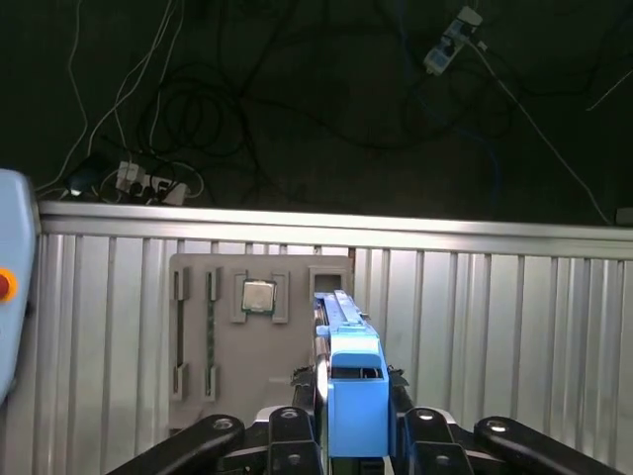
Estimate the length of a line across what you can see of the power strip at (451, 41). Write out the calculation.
True size ≈ 7.6 cm
Edges: (442, 34), (461, 49)
Apparent size = √((461 - 442)² + (49 - 34)²) = 24 px
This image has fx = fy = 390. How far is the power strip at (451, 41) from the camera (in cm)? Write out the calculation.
Distance = focal length · true size / apparent size = 390 · 7.6 / 24 = 123.5 cm
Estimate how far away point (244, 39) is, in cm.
126.7
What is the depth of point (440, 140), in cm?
127.4
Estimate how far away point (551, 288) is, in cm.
45.4
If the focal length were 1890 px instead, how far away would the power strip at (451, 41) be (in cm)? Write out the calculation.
Distance = focal length · true size / apparent size = 1890 · 7.6 / 24 = 598.5 cm
